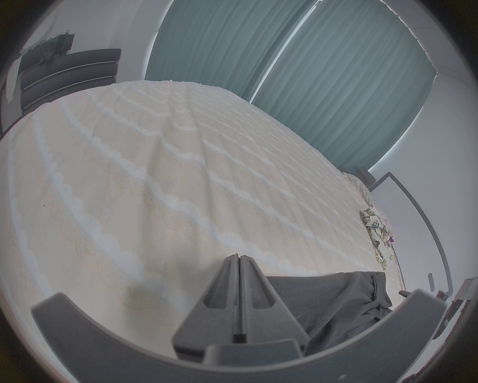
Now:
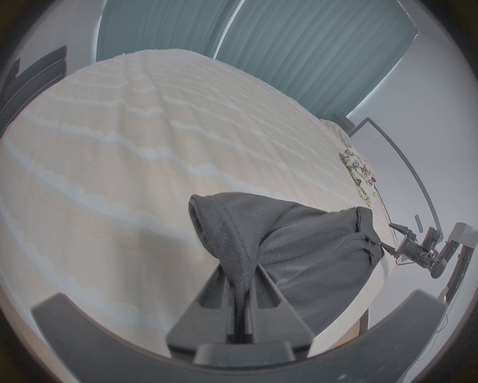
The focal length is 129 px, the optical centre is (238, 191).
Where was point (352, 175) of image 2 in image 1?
[371, 236]
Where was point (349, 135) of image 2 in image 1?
[370, 190]
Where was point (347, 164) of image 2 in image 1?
[367, 224]
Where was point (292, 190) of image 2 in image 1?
[313, 262]
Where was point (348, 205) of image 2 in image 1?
[364, 271]
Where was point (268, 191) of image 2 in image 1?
[291, 263]
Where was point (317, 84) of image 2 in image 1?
[342, 137]
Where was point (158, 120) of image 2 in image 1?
[194, 166]
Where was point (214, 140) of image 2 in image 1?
[246, 200]
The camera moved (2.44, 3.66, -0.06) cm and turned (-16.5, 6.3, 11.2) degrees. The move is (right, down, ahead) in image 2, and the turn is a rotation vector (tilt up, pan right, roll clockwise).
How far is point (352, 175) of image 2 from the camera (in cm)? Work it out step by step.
Same point in image 1: (371, 236)
Lens distortion: too large to triangulate
Depth by eye ≈ 52.6 cm
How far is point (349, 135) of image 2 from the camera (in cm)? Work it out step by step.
Same point in image 1: (370, 190)
Lens distortion: too large to triangulate
Depth by eye ≈ 123.8 cm
